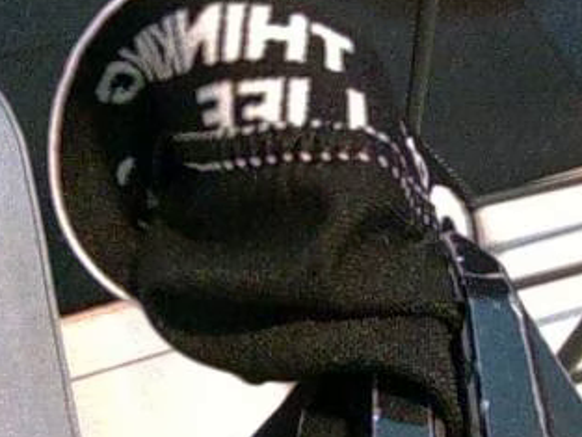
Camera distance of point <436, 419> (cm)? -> 7.3 cm
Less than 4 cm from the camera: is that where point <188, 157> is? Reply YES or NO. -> NO
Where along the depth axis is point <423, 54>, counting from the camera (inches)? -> 24.4 in
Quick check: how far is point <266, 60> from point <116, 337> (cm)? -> 85.2 cm
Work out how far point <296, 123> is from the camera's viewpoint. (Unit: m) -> 0.085 m
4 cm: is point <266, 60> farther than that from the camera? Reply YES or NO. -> YES
